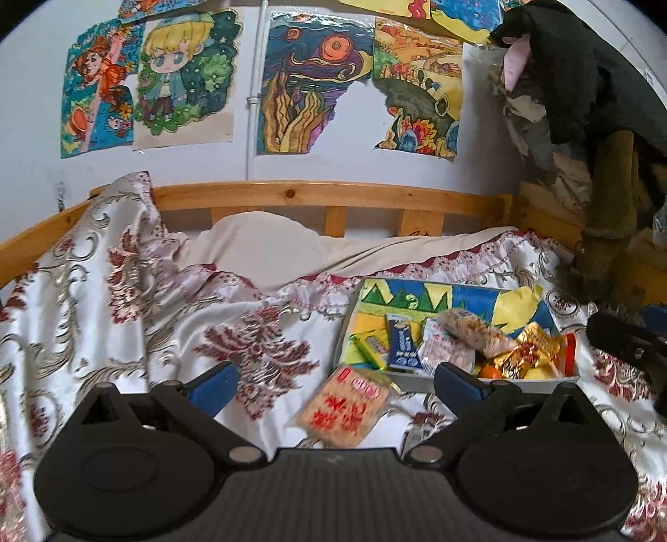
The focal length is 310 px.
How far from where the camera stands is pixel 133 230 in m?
0.394

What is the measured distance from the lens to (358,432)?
30.3cm

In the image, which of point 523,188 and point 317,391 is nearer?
point 317,391

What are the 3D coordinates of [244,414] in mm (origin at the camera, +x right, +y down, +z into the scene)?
(-103, 140, 317)

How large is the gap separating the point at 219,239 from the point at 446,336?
0.443m

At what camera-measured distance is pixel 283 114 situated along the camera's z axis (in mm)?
623

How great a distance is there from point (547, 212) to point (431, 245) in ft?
1.183

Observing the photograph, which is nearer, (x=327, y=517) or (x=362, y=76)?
(x=327, y=517)

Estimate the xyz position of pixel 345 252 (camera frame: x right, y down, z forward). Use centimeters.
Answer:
(1.9, -7.6, 63.4)

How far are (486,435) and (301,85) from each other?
0.747 m

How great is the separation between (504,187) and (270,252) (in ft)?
2.352

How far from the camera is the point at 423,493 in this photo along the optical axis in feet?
0.150

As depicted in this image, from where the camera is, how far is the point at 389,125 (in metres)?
0.680

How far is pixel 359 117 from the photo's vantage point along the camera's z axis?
66.1cm

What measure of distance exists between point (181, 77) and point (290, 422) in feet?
2.419

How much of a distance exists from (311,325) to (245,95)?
53.5cm

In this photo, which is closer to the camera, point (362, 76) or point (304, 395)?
point (304, 395)

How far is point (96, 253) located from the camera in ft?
1.164

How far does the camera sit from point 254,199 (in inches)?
25.13

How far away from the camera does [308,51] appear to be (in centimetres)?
56.1

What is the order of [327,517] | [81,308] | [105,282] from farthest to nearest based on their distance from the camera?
[105,282] > [81,308] > [327,517]

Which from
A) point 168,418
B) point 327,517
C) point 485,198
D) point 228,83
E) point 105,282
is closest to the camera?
point 327,517

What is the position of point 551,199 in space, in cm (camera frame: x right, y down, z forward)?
(56.2, -23.5, 64.2)
